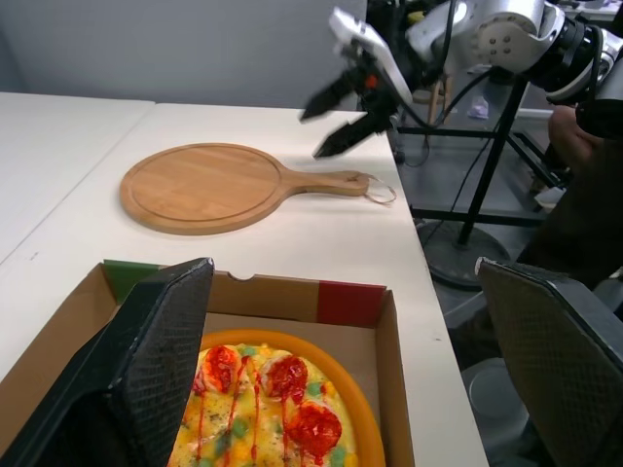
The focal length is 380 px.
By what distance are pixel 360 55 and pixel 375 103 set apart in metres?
0.046

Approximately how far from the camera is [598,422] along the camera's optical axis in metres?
0.061

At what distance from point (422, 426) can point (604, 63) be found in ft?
1.084

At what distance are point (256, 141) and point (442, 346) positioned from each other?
38.0 centimetres

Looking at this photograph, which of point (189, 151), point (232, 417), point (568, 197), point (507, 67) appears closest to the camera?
point (232, 417)

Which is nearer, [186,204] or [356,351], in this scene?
[356,351]

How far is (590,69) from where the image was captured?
32.8 centimetres

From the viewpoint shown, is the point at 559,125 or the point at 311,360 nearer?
the point at 311,360

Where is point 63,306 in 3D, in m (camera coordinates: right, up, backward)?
(-0.165, -0.046, -0.252)

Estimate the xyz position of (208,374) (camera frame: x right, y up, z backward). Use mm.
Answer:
(-68, -89, -251)

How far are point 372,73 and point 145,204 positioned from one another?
0.864 feet

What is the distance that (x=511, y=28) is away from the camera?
31.1 centimetres

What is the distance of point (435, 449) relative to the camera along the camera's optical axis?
0.242 metres

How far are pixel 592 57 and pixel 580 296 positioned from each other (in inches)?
14.04

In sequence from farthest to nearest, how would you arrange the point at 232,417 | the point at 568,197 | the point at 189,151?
1. the point at 568,197
2. the point at 189,151
3. the point at 232,417

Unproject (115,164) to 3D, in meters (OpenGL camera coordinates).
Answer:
(-0.253, 0.092, -0.487)

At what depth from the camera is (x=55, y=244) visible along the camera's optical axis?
365 millimetres

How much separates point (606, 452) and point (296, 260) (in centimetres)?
30.9

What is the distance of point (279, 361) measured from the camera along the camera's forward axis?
10.17 inches

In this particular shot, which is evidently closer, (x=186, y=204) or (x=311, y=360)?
(x=311, y=360)

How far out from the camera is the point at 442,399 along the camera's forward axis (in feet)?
0.871

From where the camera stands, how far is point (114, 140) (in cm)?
53.8

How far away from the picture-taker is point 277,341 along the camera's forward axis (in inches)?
10.84
